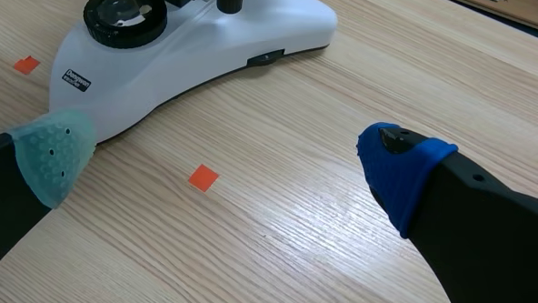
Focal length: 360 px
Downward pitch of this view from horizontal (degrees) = 61
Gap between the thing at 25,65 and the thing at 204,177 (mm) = 197
